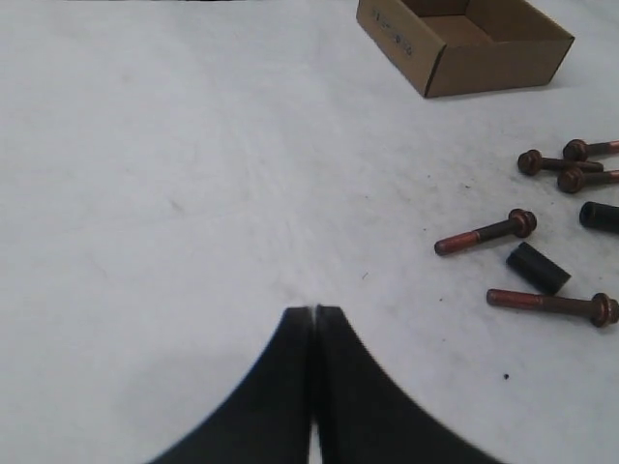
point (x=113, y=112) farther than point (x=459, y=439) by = 280 millimetres
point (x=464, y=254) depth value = 300 millimetres
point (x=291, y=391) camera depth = 80 millimetres
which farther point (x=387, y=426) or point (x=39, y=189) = point (x=39, y=189)
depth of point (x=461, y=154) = 373 millimetres
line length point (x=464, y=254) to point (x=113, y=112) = 262 millimetres
